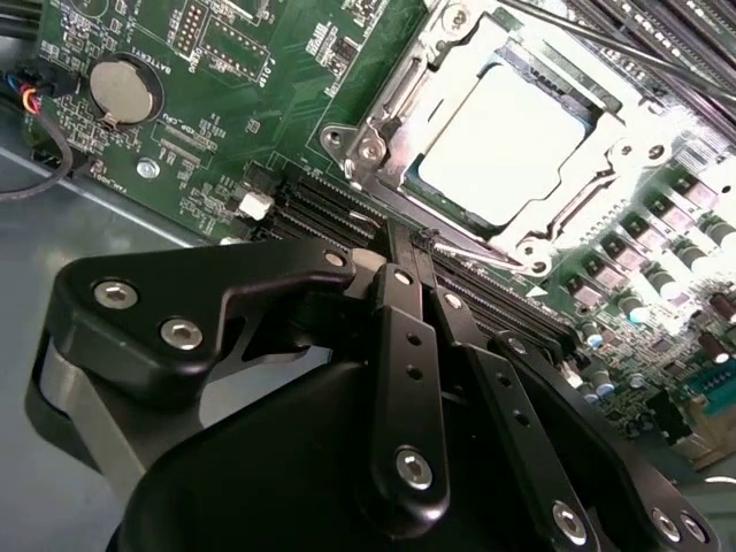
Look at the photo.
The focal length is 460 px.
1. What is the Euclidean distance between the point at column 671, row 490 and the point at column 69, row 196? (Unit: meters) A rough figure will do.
0.19
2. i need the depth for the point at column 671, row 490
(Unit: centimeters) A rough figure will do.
9
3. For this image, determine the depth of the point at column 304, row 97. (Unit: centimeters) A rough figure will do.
15
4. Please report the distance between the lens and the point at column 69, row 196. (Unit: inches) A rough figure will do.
6
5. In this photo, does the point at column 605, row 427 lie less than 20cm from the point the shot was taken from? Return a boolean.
true
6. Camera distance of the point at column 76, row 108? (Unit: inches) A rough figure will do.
6
